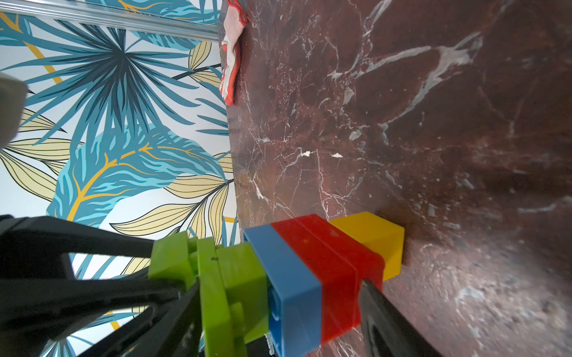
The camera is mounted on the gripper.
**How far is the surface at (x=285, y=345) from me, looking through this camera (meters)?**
0.089

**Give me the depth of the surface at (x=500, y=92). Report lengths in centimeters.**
9.0

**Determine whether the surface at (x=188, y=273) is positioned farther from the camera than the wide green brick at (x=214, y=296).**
Yes

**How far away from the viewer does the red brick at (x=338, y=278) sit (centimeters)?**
9.3

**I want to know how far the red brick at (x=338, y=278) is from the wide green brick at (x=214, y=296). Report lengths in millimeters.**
55

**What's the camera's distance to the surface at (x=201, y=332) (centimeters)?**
8.8

